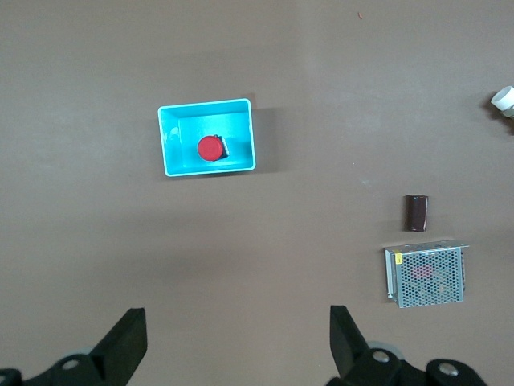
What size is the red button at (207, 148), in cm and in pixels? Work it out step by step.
Real span ≈ 3.8 cm
Endpoints: (197, 148), (222, 148)
Span in pixels = 222 - 197 = 25 px
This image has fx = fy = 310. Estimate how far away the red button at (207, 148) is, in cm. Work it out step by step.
Distance from the camera = focal length · real span / span in pixels = 310 · 3.8 / 25 = 47.1 cm
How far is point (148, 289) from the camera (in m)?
0.594
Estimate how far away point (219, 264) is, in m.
0.580
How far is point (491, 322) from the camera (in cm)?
56.9
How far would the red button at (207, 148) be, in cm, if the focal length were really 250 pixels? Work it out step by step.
Distance from the camera = focal length · real span / span in pixels = 250 · 3.8 / 25 = 38.0 cm
